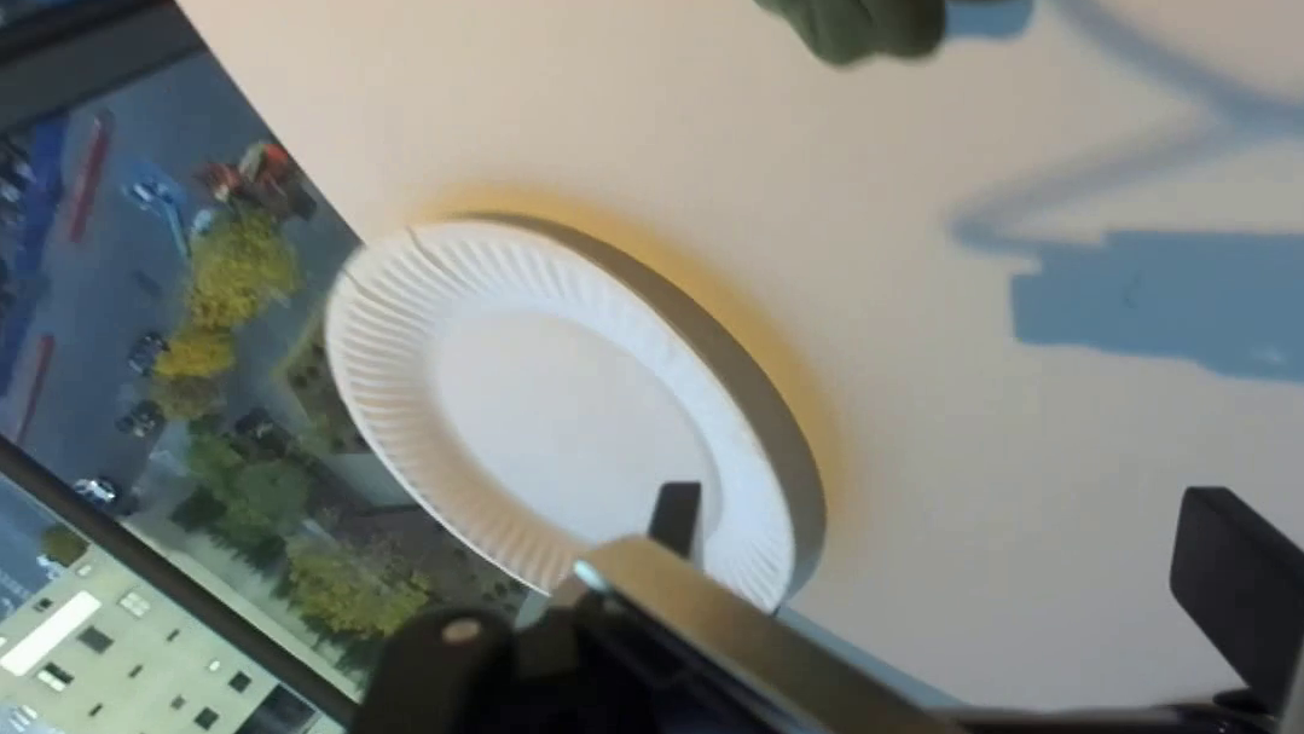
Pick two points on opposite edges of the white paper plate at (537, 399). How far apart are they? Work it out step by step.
Actual span ≈ 22.0 cm
Edge pixels: (354, 255), (799, 583)
Apparent span = √((799 − 354)² + (583 − 255)²) = 553 px
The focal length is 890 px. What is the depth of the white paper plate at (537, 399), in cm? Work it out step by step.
Distance = focal length × actual span ÷ apparent span = 890 × 22.0 ÷ 553 = 35.4 cm
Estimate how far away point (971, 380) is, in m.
0.30
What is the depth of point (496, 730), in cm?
8.5
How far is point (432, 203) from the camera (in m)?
0.34
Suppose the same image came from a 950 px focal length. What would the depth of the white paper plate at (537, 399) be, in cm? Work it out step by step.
Distance = focal length × actual span ÷ apparent span = 950 × 22.0 ÷ 553 = 37.8 cm
